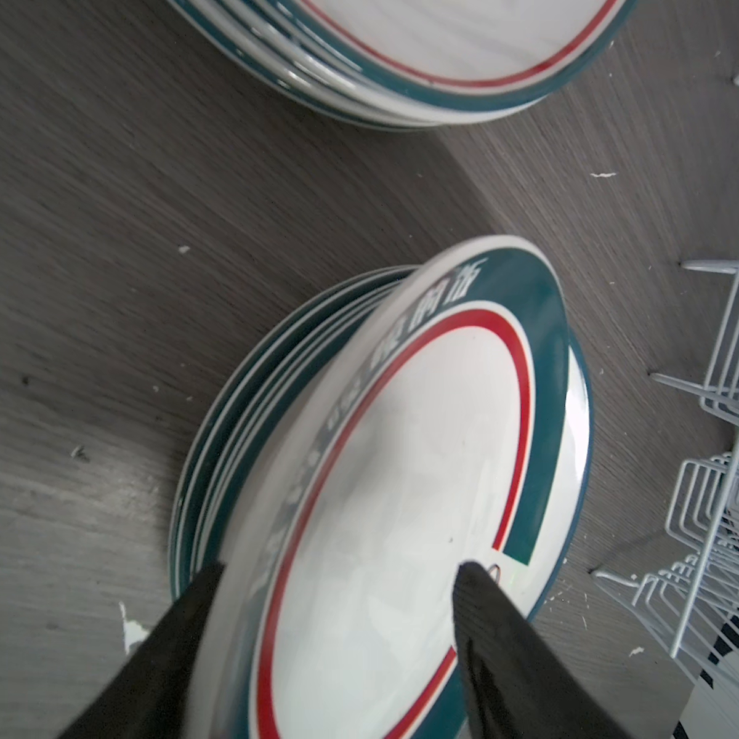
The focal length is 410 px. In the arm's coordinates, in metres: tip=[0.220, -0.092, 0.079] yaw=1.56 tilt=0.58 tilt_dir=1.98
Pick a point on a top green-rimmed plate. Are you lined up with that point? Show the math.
Top green-rimmed plate: at (404, 478)
Spot straight below the gripper: (240, 464)
Offset right in the picture: about 0.046 m
Offset up in the picture: about -0.002 m
Picture right, in the arm's axes = (cos(yaw), sin(yaw)) = (cos(1.56), sin(1.56)) = (0.011, 1.000)
Picture up, in the arm's axes = (-sin(yaw), cos(yaw)) = (-1.000, 0.011)
Move = offset right * picture right + offset up * picture up = 0.046 * (0.011, 1.000) + (-0.002) * (-1.000, 0.011) = (0.003, 0.046) m
Target = tip + move = (0.220, -0.092) + (0.003, 0.046) = (0.223, -0.046) m
Length of the move = sqrt(0.003^2 + 0.046^2) = 0.046 m
Lined up (within 0.02 m)? 0.046 >= 0.02, so no
